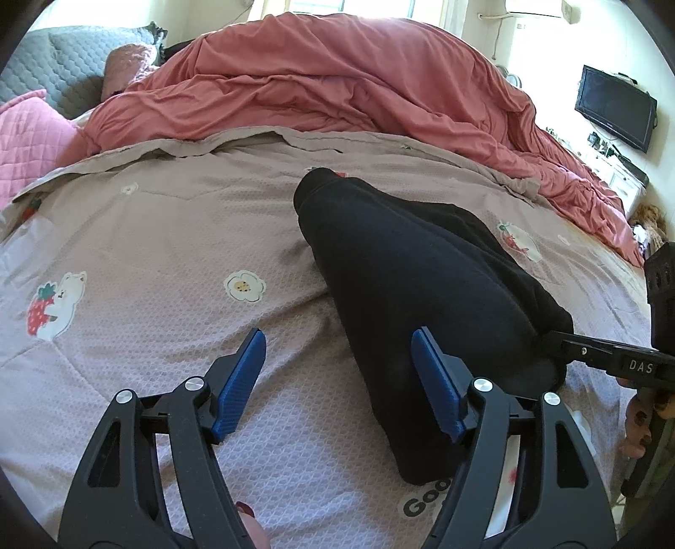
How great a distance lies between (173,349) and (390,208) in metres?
0.19

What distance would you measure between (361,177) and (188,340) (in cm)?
31.9

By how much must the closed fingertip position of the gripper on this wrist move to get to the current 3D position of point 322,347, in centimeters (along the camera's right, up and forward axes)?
(-0.9, -1.7, 3.7)

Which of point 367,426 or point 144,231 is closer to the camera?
point 367,426

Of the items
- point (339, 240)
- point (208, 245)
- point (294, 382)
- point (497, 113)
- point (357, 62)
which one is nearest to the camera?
point (294, 382)

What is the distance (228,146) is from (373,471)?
501 mm

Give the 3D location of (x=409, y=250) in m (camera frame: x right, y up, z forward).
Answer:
(0.046, 0.012, 0.160)

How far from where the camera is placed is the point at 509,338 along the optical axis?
5.00 inches

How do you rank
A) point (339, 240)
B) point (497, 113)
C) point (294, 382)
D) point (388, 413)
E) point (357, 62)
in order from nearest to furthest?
point (388, 413) → point (294, 382) → point (339, 240) → point (357, 62) → point (497, 113)

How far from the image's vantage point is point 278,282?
0.21 meters

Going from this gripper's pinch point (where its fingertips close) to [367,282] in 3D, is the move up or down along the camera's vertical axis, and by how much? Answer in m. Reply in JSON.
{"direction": "up", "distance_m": 0.027}

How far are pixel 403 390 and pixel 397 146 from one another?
490 mm

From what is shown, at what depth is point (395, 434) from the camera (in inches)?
4.35

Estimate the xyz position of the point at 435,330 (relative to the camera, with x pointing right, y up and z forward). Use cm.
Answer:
(5.1, -3.1, 12.6)

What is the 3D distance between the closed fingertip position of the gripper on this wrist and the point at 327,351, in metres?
0.04

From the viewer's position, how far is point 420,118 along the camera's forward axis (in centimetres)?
49.0

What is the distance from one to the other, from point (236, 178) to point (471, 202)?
373mm

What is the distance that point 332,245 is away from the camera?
0.587ft

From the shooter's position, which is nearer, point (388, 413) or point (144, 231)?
point (388, 413)

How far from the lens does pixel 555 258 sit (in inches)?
11.95

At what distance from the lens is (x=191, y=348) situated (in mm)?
149

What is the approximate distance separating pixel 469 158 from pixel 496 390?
1.968 ft

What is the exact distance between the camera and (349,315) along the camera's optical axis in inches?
6.10

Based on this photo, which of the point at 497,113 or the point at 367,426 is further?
the point at 497,113

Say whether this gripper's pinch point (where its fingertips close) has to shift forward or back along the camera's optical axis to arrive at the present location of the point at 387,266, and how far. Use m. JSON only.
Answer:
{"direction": "forward", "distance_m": 0.023}

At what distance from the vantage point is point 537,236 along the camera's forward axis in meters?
0.34

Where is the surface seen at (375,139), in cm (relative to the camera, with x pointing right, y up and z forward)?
(7.8, 26.4, 48.0)
